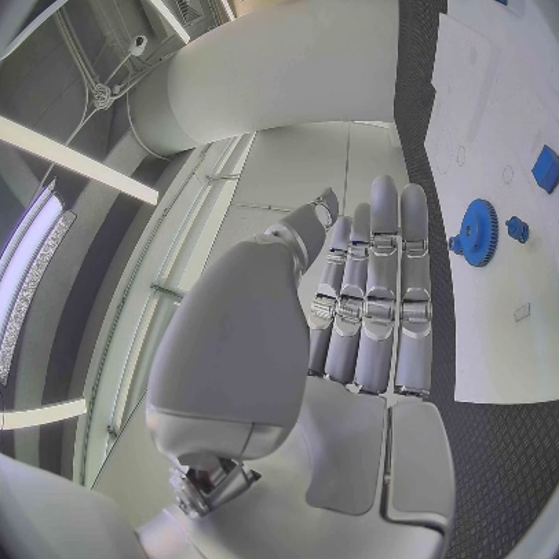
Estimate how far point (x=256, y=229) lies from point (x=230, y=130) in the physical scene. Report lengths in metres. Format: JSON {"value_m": 0.78}
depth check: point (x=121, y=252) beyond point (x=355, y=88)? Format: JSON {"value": true}
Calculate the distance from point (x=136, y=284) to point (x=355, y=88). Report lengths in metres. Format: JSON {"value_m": 2.03}
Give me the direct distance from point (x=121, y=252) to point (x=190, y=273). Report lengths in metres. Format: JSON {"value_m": 0.66}
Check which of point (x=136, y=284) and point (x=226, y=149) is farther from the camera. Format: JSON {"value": "point (x=226, y=149)"}
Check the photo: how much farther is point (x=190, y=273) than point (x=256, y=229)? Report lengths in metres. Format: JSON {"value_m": 0.32}
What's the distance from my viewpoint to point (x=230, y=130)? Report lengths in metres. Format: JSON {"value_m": 1.35}
